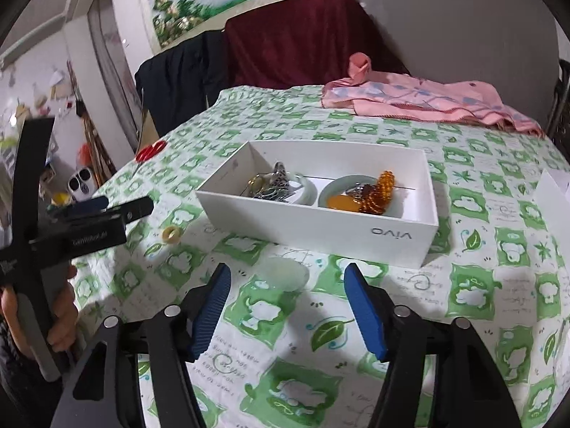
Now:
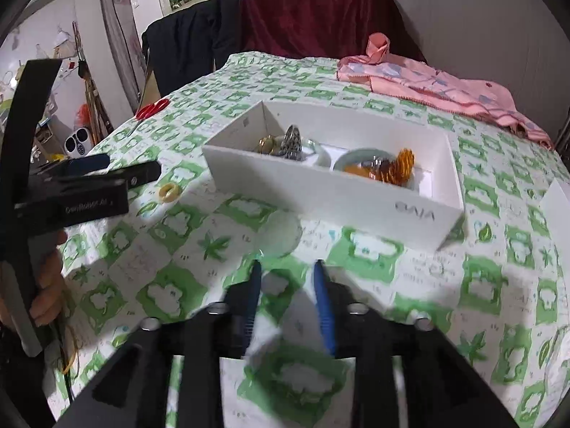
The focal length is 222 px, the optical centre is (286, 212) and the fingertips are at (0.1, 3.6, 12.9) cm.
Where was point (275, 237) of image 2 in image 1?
[267, 269]
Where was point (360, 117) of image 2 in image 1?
[342, 147]
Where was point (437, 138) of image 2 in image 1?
[416, 157]
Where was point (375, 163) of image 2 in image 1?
[357, 190]
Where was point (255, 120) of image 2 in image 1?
[243, 161]
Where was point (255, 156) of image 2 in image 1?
[245, 199]
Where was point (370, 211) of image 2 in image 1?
[350, 239]
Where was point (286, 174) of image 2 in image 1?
[273, 213]
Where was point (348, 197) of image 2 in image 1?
[328, 228]
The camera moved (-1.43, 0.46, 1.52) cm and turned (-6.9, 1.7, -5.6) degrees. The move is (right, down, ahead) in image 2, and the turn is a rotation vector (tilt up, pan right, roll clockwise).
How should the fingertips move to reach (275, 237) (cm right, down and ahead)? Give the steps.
Same point in image 1: (267, 269)
Lens distortion: small
Corrected for the turn = (267, 269) rotated by (6.9, -1.7, 5.6) degrees = (257, 239)
Disparity in x = 257 − 275 = -18 px
Pixels from centre = 257 − 286 = -29 px
Depth = (focal length × move right − pixels from centre × move ahead) ÷ disparity = (222 × (-1.43) − (-29) × 1.52) ÷ (-18) = (-317.46 − (-44.08)) ÷ (-18) = -273.38 ÷ (-18) = 15.2 cm
Right of the camera = (x − centre x) × depth ÷ focal length = (275 − 286) × 15.2 ÷ 222 = -0.8 cm
Down from the camera = (y − centre y) × depth ÷ focal length = (237 − 212) × 15.2 ÷ 222 = 1.7 cm
Offset = (right, down, depth) − fingertips = (-0.8, 1.7, 15.2) − (0.1, 3.6, 12.9) = (-0.9, -1.9, 2.3) cm
Would closing now pinch that exact spot? no
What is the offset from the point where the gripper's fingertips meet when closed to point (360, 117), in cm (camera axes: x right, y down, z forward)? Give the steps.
Same point in image 1: (342, 147)
Lens distortion: too large to triangulate
Depth ≈ 17.6 cm
Right of the camera ≈ 6.6 cm
Down from the camera ≈ -8.4 cm
Offset = (right, down, depth) − fingertips = (6.6, -8.4, 17.6) − (0.1, 3.6, 12.9) = (6.5, -12.0, 4.7) cm
Would closing now pinch that exact spot? no
